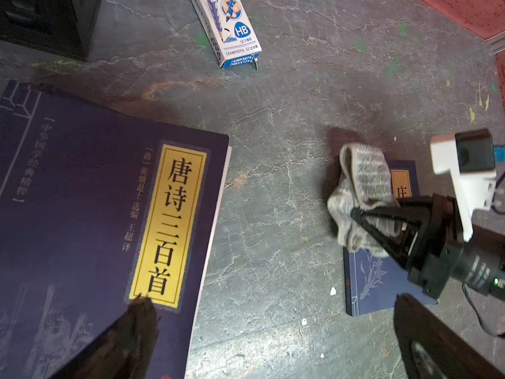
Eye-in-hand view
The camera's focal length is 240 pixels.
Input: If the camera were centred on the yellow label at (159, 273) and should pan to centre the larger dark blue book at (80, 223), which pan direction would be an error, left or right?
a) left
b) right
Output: b
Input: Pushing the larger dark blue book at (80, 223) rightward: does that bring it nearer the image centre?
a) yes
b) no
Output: a
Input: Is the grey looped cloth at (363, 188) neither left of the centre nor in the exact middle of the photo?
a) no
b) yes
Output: b
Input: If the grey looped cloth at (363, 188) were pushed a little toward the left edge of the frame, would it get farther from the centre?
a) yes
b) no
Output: b
